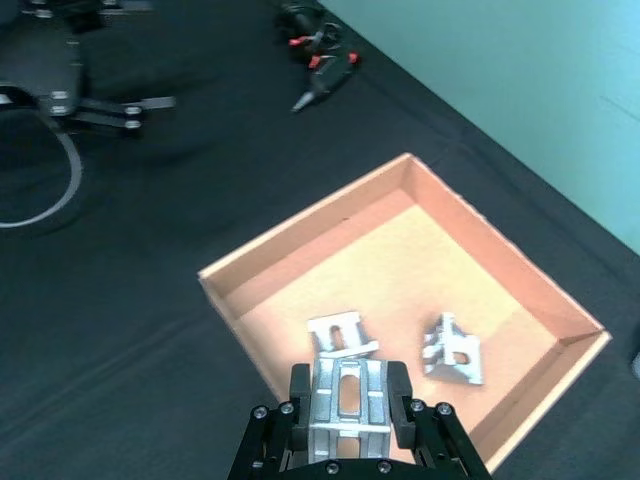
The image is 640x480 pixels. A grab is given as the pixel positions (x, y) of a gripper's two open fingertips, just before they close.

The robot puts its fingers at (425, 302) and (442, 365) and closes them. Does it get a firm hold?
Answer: No

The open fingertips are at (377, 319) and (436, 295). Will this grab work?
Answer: No

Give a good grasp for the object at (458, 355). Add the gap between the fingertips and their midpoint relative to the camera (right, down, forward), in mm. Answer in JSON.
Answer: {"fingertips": [[428, 391], [436, 312]], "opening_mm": 58, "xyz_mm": [79, 77, 276]}

